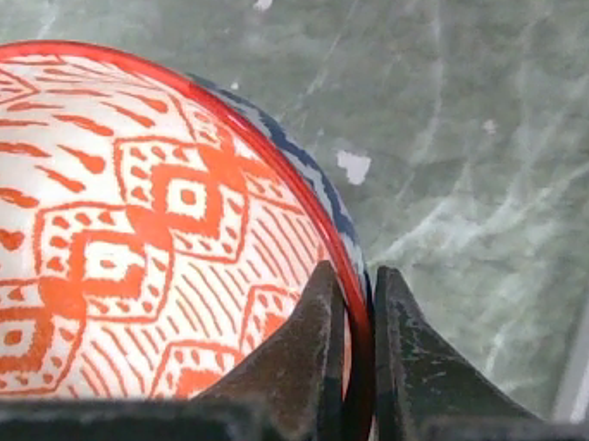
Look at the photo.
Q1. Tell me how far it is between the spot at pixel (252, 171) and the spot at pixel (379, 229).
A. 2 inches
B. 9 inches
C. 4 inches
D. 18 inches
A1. C

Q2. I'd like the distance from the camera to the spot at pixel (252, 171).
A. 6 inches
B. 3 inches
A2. A

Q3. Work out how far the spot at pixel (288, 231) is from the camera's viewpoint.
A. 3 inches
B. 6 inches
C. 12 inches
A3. B

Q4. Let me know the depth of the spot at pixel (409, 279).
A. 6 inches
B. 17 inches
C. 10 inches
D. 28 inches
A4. C

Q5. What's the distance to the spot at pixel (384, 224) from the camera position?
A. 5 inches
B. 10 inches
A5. B

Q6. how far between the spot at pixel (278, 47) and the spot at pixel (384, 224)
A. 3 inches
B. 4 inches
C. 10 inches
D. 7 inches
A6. A

